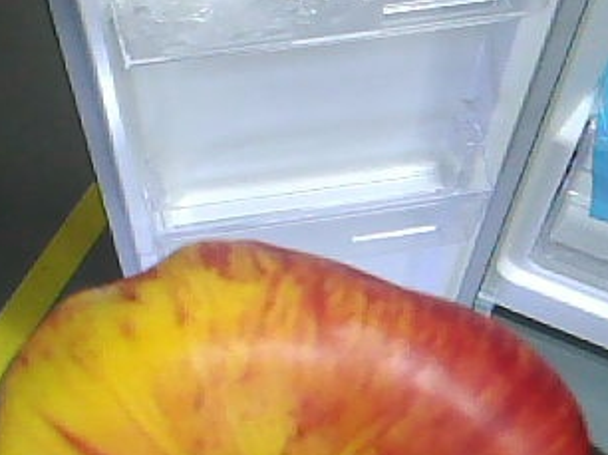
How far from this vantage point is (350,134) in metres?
0.824

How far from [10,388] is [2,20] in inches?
62.46

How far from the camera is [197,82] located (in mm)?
730

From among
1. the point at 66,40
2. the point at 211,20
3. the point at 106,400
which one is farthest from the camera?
the point at 66,40

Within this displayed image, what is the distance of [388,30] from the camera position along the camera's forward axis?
2.051 ft

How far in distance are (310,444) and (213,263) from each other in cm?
2.6

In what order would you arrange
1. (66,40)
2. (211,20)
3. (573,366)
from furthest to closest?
(573,366) → (66,40) → (211,20)

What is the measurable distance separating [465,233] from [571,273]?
11.32 inches

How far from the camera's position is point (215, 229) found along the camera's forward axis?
851mm

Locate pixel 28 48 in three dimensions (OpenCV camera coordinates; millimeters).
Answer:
(-434, -283, 1542)

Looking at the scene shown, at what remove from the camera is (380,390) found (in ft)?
0.314

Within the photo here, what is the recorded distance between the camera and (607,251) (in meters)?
1.152

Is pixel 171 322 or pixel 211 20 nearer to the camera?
pixel 171 322

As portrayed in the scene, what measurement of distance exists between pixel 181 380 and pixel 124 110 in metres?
0.638

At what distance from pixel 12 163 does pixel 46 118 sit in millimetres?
95

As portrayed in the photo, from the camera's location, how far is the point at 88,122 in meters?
0.745

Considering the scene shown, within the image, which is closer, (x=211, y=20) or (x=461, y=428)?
(x=461, y=428)

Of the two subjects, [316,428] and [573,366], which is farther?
[573,366]

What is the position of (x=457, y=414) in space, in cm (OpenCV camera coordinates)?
(1.5, 1.8, 9.6)

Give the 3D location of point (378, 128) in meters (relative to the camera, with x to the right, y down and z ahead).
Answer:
(0.063, -0.084, 0.826)

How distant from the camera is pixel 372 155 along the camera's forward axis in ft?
2.808

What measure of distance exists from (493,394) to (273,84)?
666mm

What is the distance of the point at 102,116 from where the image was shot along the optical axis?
0.717m
